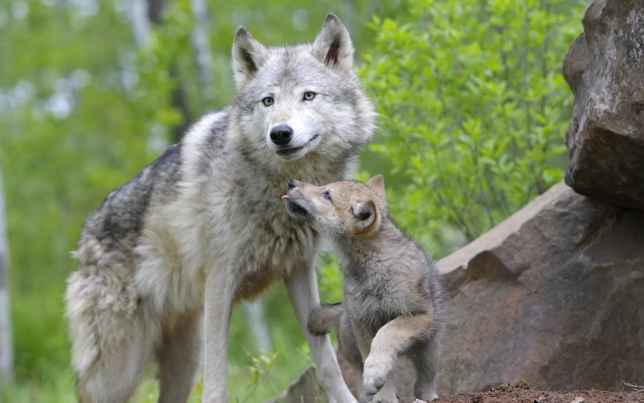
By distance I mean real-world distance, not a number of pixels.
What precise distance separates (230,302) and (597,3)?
3.28 m

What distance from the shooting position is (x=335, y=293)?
22.3ft

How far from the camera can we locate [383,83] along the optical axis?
6266mm

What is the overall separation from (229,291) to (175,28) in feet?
26.7

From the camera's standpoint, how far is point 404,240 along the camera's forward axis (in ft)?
14.3

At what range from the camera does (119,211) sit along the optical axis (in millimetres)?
5742

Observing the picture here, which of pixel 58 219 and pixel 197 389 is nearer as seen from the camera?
pixel 197 389

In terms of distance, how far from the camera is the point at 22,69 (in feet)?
67.7

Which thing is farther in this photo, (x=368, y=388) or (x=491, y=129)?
(x=491, y=129)

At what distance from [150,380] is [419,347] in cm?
340

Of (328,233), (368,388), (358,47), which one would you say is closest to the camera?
(368,388)

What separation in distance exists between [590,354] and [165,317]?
3.49 metres

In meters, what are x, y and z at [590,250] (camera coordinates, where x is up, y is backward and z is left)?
(-0.37, -4.96, -2.05)

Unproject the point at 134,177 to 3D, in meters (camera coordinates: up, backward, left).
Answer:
(0.22, -6.00, 1.73)

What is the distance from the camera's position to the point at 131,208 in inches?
224

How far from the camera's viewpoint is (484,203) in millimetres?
7133

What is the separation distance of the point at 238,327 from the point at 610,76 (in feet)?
55.0

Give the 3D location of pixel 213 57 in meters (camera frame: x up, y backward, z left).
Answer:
(3.55, -16.03, 2.66)

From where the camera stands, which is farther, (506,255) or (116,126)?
(116,126)

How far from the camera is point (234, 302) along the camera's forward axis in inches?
211

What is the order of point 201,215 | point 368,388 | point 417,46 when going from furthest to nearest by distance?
1. point 417,46
2. point 201,215
3. point 368,388

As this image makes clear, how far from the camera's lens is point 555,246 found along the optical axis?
5082mm

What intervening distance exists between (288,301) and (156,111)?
9923mm
